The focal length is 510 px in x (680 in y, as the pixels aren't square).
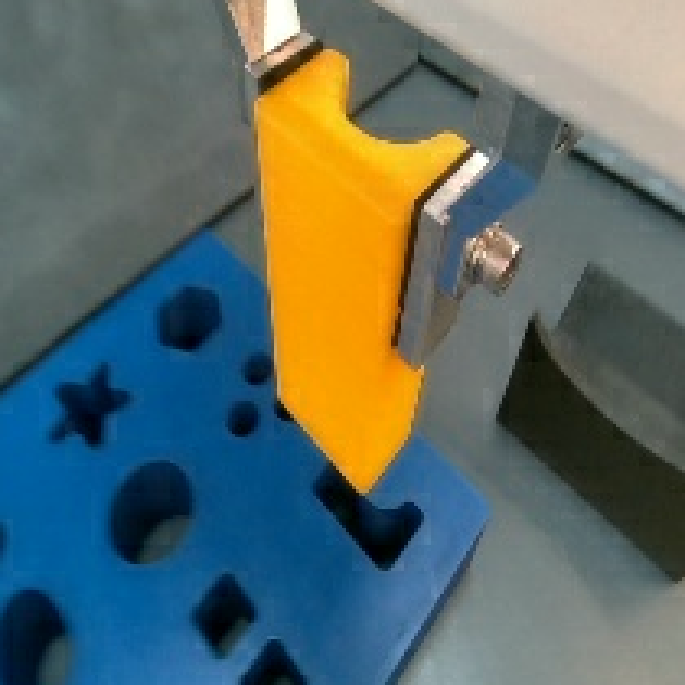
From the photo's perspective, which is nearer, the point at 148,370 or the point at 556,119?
the point at 556,119

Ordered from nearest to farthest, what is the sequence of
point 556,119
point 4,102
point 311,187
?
point 556,119, point 311,187, point 4,102

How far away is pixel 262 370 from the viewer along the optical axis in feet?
0.995

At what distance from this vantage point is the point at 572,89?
0.069 meters

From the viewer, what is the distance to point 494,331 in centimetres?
37.3

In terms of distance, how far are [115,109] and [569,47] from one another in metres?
0.379

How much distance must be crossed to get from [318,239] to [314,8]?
0.379m

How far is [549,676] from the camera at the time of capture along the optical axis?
259 millimetres

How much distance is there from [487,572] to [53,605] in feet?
0.739

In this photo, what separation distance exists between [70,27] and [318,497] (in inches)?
11.91

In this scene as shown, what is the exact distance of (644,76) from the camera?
0.064 metres

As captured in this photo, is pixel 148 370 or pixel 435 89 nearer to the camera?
pixel 148 370

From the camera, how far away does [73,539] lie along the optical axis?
23.7cm

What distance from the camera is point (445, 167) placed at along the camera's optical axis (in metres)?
0.116

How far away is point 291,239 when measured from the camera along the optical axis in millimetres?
140

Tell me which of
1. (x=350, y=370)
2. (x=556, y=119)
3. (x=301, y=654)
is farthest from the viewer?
(x=301, y=654)

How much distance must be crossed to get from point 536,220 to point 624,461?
0.202 meters

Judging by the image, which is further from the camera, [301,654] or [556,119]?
[301,654]

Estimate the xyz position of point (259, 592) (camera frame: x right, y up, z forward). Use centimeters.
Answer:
(-3.8, -8.5, 22.7)

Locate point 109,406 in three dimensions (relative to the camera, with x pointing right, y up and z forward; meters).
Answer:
(-0.140, -0.029, 0.298)

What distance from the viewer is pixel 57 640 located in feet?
0.845

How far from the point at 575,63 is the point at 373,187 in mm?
51

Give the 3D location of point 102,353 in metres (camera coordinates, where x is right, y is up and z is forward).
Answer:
(-0.141, -0.005, 0.292)
